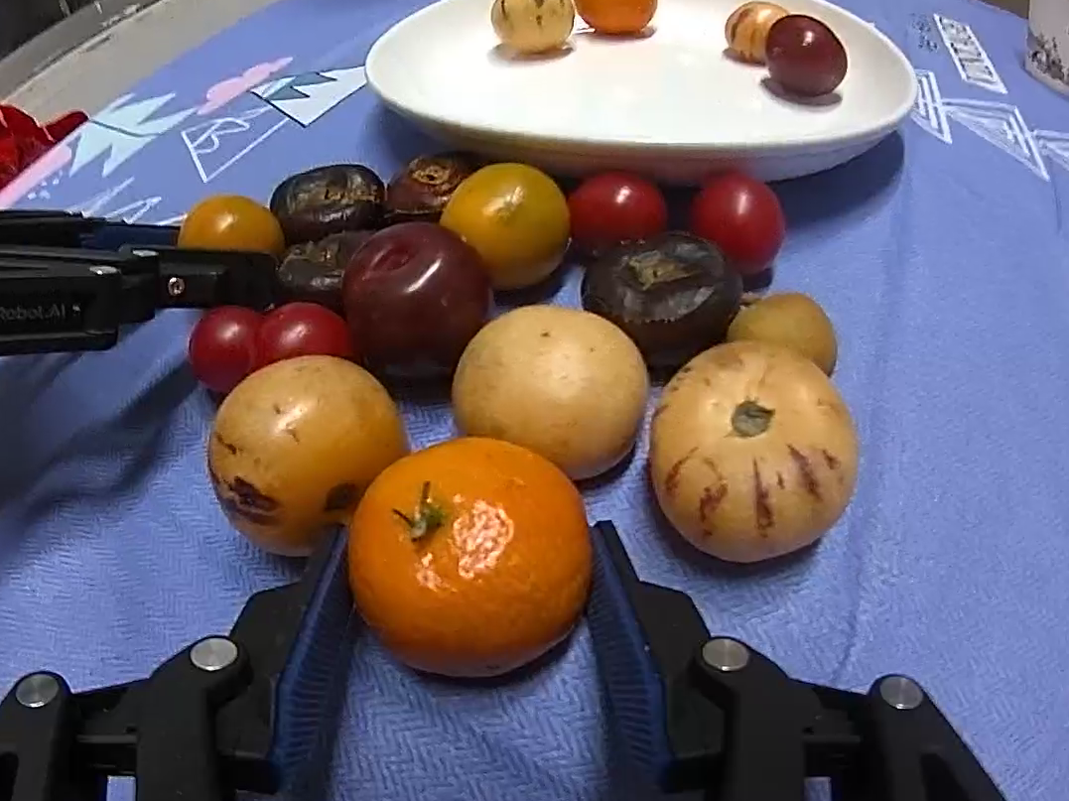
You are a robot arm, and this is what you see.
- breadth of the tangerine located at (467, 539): 43 mm.
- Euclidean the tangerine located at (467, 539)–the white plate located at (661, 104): 224 mm.
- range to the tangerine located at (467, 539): 97 mm.
